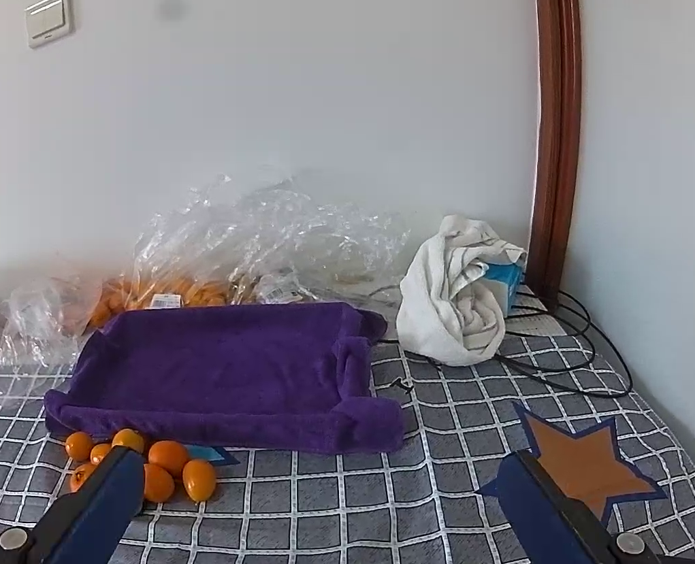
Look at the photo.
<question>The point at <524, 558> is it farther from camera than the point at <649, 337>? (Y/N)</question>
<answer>N.</answer>
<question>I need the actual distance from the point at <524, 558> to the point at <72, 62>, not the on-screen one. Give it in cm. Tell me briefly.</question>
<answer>~85.5 cm</answer>
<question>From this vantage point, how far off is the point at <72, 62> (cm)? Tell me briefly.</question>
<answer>Close to 50.2 cm.</answer>
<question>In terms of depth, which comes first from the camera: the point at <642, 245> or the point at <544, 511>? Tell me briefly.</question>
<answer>The closer one is the point at <544, 511>.</answer>
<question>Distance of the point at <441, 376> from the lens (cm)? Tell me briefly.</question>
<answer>47.0 cm from the camera.</answer>
